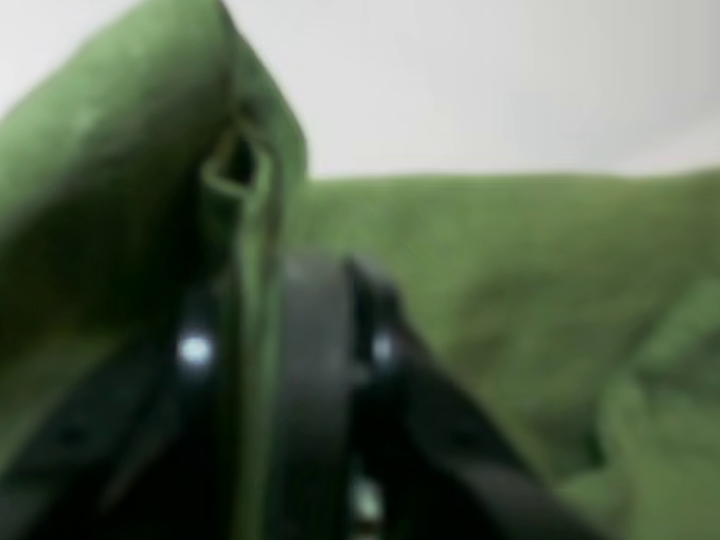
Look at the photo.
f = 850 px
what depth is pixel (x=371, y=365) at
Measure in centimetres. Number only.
10.0
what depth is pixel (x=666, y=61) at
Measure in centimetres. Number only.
24.2
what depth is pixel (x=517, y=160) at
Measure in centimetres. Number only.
21.3
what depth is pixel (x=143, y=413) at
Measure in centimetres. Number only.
8.8
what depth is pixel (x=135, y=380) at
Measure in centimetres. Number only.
9.3
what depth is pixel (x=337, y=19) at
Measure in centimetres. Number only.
20.9
